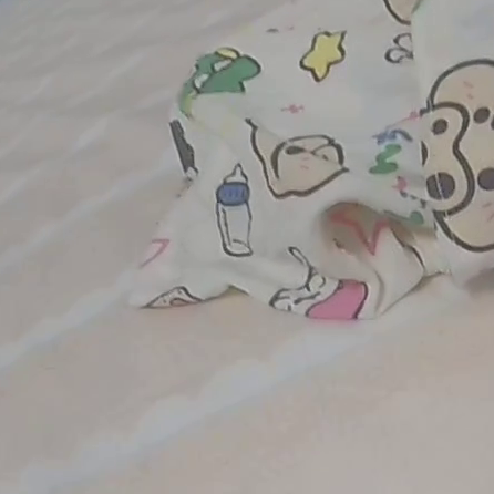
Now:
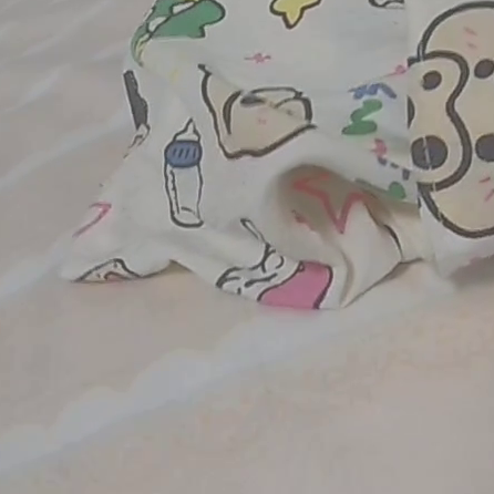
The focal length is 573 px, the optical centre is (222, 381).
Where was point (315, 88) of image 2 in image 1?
[344, 134]
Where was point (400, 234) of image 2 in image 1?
[422, 253]
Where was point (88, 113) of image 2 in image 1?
[137, 158]
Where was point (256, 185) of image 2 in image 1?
[302, 219]
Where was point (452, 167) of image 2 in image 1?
[460, 197]
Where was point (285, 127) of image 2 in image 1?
[324, 171]
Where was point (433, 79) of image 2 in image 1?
[441, 125]
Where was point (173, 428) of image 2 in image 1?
[240, 424]
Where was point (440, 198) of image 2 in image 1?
[451, 222]
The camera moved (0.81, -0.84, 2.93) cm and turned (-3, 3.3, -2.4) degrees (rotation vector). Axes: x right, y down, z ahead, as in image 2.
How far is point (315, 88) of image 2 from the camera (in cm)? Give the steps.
Same point in image 1: (344, 134)
Lens distortion: too large to triangulate
Depth by eye ≈ 14.3 cm
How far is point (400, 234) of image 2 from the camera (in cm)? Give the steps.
Same point in image 1: (422, 253)
Lens distortion: too large to triangulate
Depth by eye ≈ 14.4 cm
